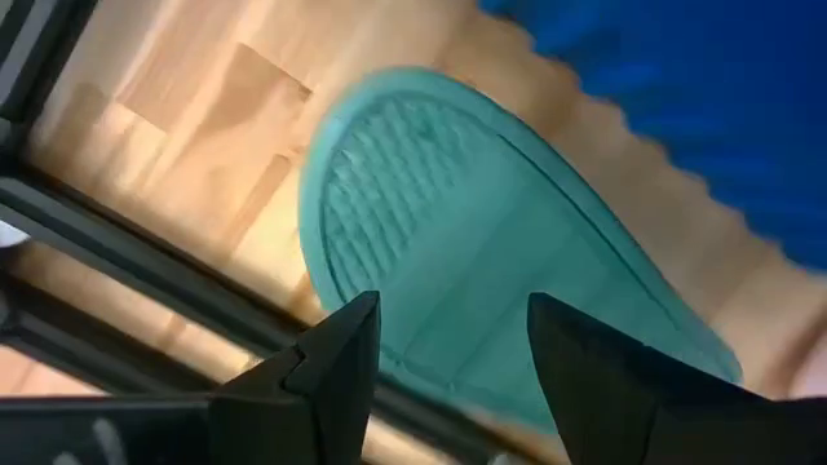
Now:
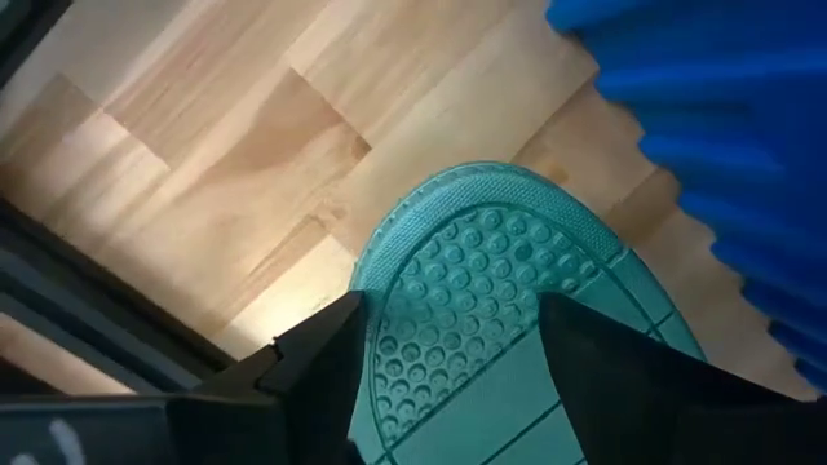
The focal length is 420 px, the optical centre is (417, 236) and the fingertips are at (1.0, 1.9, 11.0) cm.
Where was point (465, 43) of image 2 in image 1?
[365, 2]
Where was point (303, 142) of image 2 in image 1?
[260, 97]
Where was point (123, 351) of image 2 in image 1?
[163, 281]
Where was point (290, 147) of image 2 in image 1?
[251, 103]
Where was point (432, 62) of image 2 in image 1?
[344, 18]
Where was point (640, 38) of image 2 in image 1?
out of view
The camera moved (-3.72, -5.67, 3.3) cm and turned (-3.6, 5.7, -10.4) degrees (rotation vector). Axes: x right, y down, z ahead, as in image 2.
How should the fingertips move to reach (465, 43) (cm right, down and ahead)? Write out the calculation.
In image 1: (365, 2)
Lens distortion: small
Without the rotation = (365, 2) rotated by (3.6, -5.7, 10.4) degrees = (367, -47)
Shift in x = 367 - 465 = -98 px
Pixels from centre = 367 - 417 = -50 px
Depth = (focal length * move right - pixels from centre * move ahead) / shift = (420 * (-3.72) - (-50) * 3.3) / (-98) = (-1562.4 - (-165)) / (-98) = -1397.4 / (-98) = 14.3 cm
Right of the camera = (x - centre x) * depth / focal length = (465 - 417) * 14.3 / 420 = 1.6 cm
Down from the camera = (y - centre y) * depth / focal length = (43 - 236) * 14.3 / 420 = -6.6 cm
Offset = (right, down, depth) - fingertips = (1.6, -6.6, 14.3) - (1.0, 1.9, 11.0) = (0.6, -8.5, 3.3) cm
Between the fingers? no
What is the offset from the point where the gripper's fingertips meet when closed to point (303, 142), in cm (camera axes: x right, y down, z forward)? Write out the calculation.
In image 1: (260, 97)
Lens distortion: small
Without the rotation = (260, 97) rotated by (3.6, -5.7, 10.4) degrees = (238, 29)
Shift in y = 29 - 142 = -113 px
Pixels from centre = 29 - 236 = -207 px
Depth = (focal length * move down - pixels from centre * move ahead) / shift = (420 * (-5.67) - (-207) * 3.3) / (-113) = (-2381.4 - (-683.1)) / (-113) = -1698.3 / (-113) = 15.0 cm
Right of the camera = (x - centre x) * depth / focal length = (303 - 417) * 15.0 / 420 = -4.1 cm
Down from the camera = (y - centre y) * depth / focal length = (142 - 236) * 15.0 / 420 = -3.4 cm
Offset = (right, down, depth) - fingertips = (-4.1, -3.4, 15.0) - (1.0, 1.9, 11.0) = (-5.1, -5.3, 4.0) cm
Between the fingers? no
